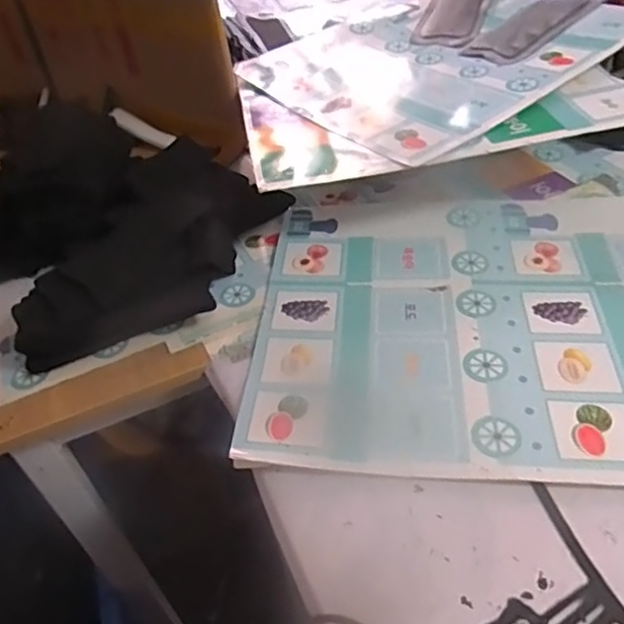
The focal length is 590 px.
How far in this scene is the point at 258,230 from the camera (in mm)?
766

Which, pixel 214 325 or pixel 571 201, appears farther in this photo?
pixel 571 201

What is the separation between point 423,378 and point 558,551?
0.180 m

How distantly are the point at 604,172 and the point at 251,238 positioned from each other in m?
0.473

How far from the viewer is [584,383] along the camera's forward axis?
0.549m

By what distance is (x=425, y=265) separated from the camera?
0.680 metres

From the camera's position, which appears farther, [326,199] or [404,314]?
[326,199]

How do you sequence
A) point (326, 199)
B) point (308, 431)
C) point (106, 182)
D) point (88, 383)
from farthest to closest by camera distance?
point (326, 199), point (106, 182), point (88, 383), point (308, 431)

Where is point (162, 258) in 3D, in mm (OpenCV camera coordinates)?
(-162, -58, 638)

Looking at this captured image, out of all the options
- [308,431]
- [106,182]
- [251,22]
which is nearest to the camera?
[308,431]

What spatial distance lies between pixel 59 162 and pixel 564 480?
59.4 cm

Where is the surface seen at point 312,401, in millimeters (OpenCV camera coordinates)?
(1, 84, 553)

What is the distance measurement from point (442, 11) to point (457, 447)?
74.0 cm

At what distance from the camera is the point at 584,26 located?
0.844 metres

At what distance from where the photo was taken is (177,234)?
2.165 feet

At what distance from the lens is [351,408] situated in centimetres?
54.4

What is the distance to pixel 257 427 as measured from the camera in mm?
530

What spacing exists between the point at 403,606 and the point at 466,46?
0.750 metres

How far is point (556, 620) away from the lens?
1.363 ft

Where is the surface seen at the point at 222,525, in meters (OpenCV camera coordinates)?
(-0.176, 0.420, 1.170)

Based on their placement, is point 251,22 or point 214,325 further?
point 251,22

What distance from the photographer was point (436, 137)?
0.697 m

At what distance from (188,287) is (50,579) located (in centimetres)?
81.2
